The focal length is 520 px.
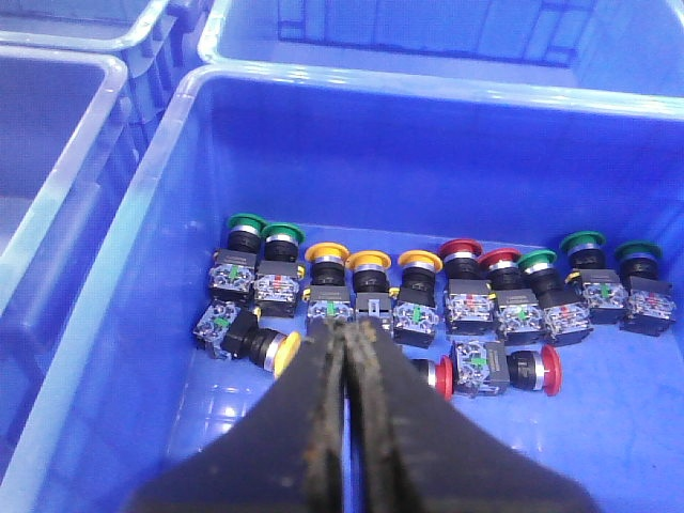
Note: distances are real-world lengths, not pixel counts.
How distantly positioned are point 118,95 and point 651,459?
45.8cm

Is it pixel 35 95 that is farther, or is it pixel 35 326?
pixel 35 95

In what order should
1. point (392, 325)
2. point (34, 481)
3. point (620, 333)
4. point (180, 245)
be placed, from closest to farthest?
point (34, 481) < point (180, 245) < point (392, 325) < point (620, 333)

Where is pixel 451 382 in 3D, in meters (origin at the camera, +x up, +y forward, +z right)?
(-0.109, 0.383, 0.079)

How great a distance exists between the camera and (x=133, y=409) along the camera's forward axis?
0.296 m

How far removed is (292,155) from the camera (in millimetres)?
428

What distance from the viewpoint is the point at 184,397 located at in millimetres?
384

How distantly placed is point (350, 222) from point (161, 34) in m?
0.227

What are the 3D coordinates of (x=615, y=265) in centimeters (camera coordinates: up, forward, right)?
(-3.0, 48.4, 24.9)

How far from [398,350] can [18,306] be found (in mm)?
235

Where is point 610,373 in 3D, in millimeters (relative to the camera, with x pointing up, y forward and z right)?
(-113, 425, 215)

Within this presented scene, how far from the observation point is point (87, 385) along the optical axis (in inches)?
9.45

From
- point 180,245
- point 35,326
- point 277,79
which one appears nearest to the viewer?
point 35,326

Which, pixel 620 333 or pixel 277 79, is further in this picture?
pixel 620 333

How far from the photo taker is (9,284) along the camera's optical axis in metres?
0.259

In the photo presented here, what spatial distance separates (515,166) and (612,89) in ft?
0.831

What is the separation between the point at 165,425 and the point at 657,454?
352mm

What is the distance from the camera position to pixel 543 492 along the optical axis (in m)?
0.055

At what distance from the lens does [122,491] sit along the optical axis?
0.291 meters

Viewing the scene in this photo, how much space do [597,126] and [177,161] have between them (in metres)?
0.302

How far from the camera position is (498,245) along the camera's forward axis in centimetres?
49.6

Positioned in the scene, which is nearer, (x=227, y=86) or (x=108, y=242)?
(x=108, y=242)

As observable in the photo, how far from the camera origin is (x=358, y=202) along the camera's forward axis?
0.466 m
